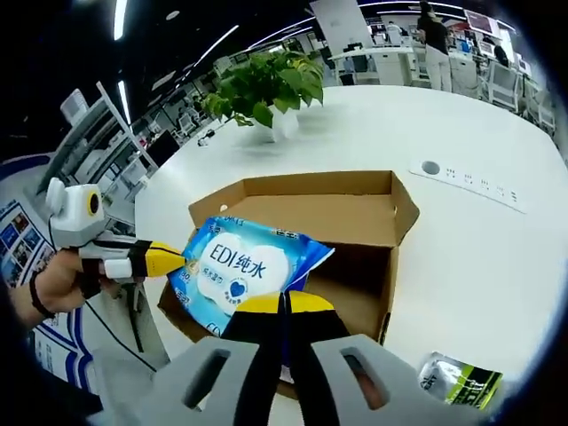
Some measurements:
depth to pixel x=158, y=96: 4083mm
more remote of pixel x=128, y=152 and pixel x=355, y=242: pixel x=128, y=152
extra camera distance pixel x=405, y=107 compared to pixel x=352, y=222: 240mm
